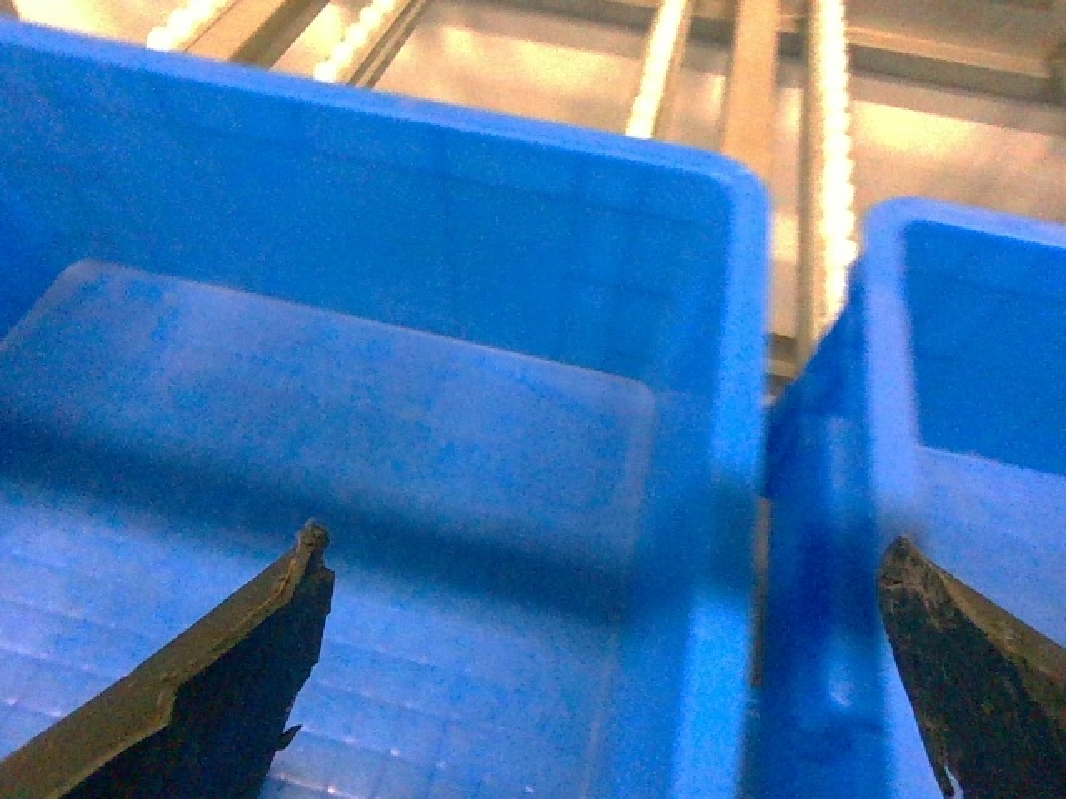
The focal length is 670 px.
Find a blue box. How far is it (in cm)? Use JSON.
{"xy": [453, 333], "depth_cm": 41.0}
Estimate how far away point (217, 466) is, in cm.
37.1
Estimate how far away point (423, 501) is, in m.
0.366
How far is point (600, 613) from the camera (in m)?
0.338
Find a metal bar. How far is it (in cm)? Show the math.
Location: (753, 62)
Opposite edges: (727, 87), (775, 91)
Size in pixels = √((775 - 727)² + (91 - 87)²) = 48 px
Real size ≈ 4.4 cm
Depth = focal length × real size / size in pixels = 670 × 4.4 / 48 = 61.4 cm
